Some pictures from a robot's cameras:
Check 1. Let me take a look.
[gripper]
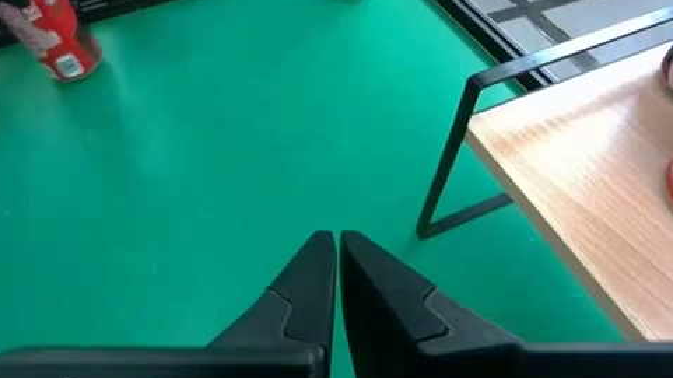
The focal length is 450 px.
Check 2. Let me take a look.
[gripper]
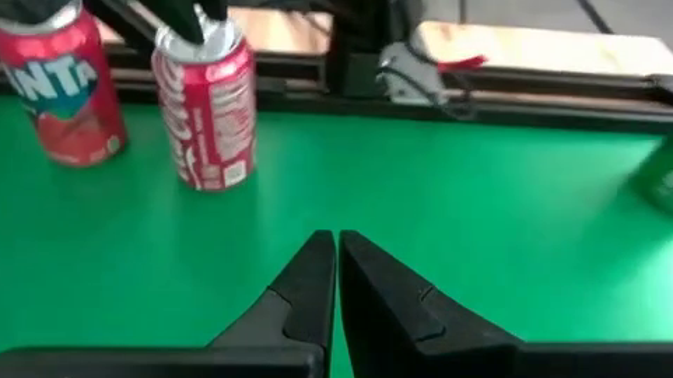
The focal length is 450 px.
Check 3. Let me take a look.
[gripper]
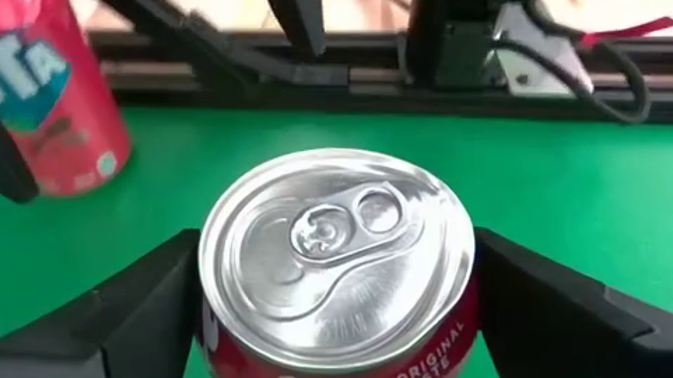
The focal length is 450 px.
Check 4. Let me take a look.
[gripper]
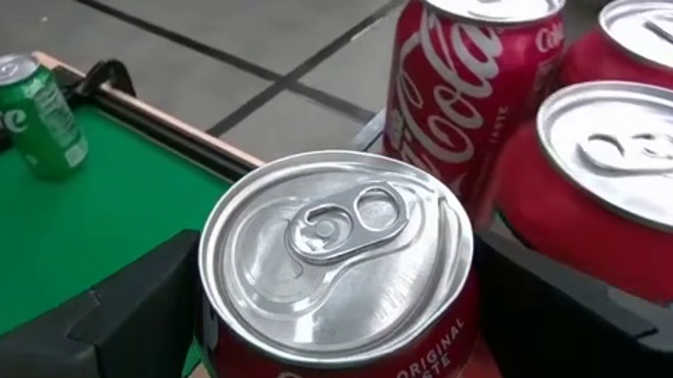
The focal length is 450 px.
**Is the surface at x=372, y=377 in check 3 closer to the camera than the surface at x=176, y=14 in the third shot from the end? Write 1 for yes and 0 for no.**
1

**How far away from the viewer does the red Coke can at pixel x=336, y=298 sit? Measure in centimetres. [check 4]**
about 8.6 centimetres

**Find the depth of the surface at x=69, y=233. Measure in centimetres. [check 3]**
about 23.9 centimetres

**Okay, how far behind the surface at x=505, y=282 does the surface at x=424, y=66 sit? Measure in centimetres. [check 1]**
about 13.7 centimetres

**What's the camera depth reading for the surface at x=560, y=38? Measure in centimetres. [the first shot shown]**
about 182.6 centimetres

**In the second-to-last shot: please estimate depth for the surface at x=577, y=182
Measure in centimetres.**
about 26.5 centimetres

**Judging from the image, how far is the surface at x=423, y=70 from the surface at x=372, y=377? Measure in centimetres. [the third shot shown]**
about 24.3 centimetres

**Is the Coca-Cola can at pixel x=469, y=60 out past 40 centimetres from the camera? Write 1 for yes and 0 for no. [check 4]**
0

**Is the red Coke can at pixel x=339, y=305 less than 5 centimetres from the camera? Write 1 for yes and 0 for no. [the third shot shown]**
0

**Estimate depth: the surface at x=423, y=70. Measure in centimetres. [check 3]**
about 29.1 centimetres

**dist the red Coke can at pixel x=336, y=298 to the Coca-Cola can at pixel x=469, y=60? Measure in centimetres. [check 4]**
about 11.5 centimetres

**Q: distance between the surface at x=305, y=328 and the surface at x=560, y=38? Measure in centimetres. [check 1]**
about 206.1 centimetres

